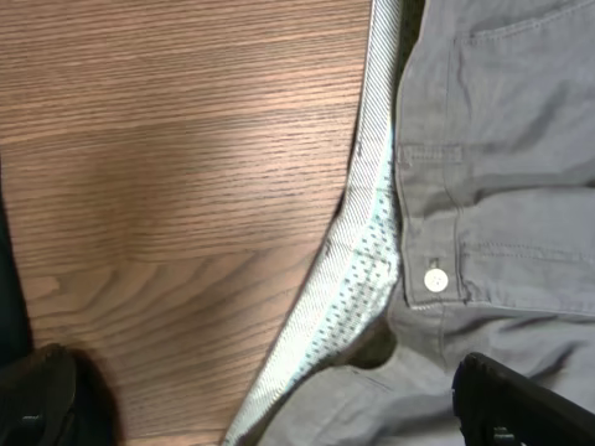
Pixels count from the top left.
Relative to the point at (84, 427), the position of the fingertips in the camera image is higher.
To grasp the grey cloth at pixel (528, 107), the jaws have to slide right.
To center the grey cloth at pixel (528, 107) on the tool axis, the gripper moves 17.9 cm right and 2.4 cm up.
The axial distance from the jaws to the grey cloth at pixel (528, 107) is 20.9 cm.
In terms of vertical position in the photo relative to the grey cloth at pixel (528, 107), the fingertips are further down.
